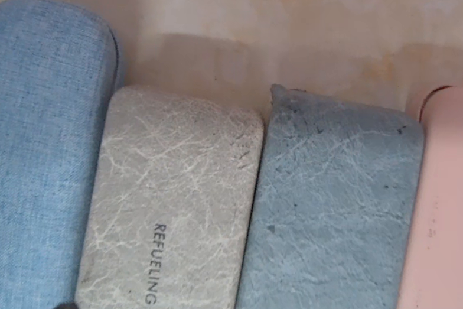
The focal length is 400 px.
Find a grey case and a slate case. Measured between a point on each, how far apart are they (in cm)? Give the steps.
Grey case: at (175, 226), depth ≈ 16.8 cm
Slate case: at (319, 250), depth ≈ 16.9 cm
Gap in the image plane ≈ 6.2 cm
Depth gap = 16.9 − 16.8 = 0.1 cm
Straight-line distance = √(gap in the image plane² + depth gap²) = √(6.2² + 0.1²) = 6.2 cm
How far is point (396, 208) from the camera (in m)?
0.17
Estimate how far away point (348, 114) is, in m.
0.17
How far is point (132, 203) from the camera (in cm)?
16.9
